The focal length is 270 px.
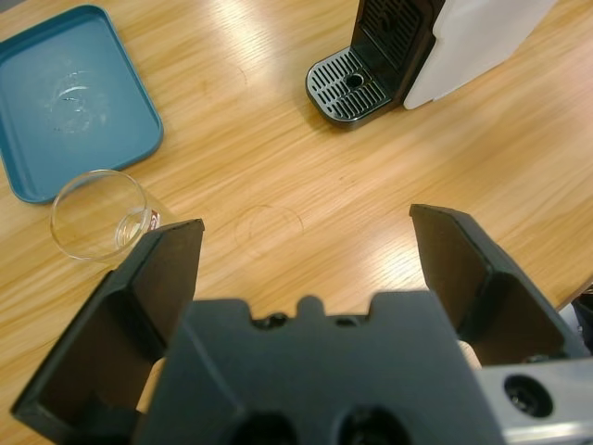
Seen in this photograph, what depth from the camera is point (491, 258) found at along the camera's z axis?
75mm

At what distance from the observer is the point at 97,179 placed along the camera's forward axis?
232 mm

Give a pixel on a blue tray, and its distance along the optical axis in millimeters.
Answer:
[69,96], 320 millimeters

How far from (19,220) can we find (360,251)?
1.210ft

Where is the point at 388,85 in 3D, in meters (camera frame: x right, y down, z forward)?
(0.094, -0.170, 0.301)

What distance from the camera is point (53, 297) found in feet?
0.899

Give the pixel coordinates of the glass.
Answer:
(101, 214)

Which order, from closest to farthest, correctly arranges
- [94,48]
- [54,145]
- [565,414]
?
[565,414]
[54,145]
[94,48]

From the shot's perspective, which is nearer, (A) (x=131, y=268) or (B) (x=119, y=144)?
(A) (x=131, y=268)

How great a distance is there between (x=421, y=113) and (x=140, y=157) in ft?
1.083

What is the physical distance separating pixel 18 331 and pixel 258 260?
0.249m

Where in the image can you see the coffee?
(133, 228)

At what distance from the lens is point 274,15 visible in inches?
14.15

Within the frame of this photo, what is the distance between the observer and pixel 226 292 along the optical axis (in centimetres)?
28.4

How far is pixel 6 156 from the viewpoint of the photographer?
295mm

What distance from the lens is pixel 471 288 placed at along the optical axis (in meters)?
0.080

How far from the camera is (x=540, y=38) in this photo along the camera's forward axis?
371 mm

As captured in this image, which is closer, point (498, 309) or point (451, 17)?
point (498, 309)

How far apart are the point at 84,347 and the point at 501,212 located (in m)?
0.378

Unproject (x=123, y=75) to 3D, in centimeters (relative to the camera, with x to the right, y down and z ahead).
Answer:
(-21.6, -19.9, 32.9)
